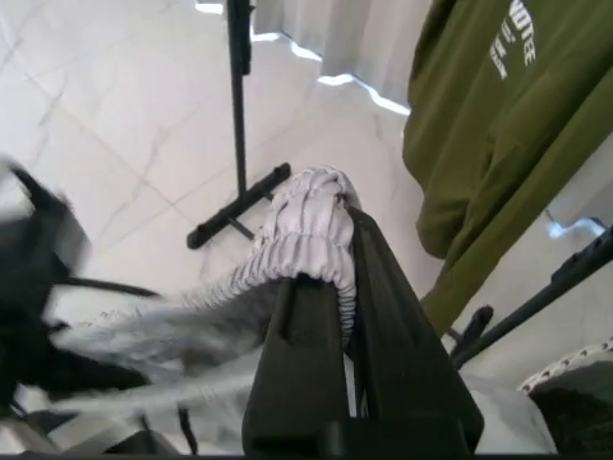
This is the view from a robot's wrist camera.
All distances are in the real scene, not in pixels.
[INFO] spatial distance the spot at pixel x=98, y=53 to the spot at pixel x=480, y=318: 1.61 m
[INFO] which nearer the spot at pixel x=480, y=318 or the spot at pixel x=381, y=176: the spot at pixel x=480, y=318
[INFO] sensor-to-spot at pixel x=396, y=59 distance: 1.41 m
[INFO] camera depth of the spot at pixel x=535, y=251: 1.25 m
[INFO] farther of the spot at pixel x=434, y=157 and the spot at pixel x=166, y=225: the spot at pixel x=166, y=225
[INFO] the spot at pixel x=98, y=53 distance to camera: 1.55 m
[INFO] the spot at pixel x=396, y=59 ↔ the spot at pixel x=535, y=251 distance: 0.77 m
